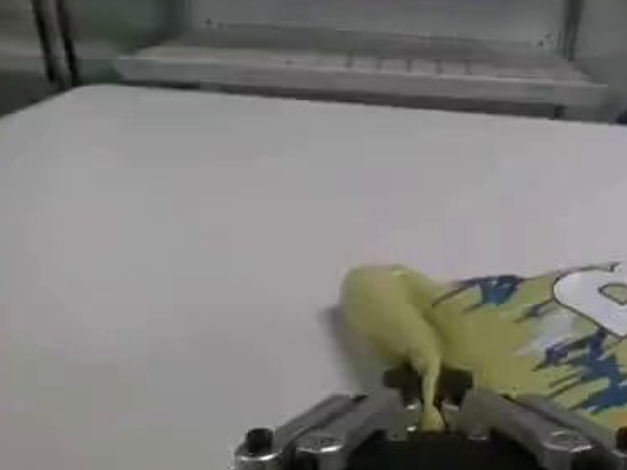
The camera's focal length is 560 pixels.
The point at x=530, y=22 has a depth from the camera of 126 cm.
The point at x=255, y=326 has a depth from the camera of 28 cm.
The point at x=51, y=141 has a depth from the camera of 50 cm.
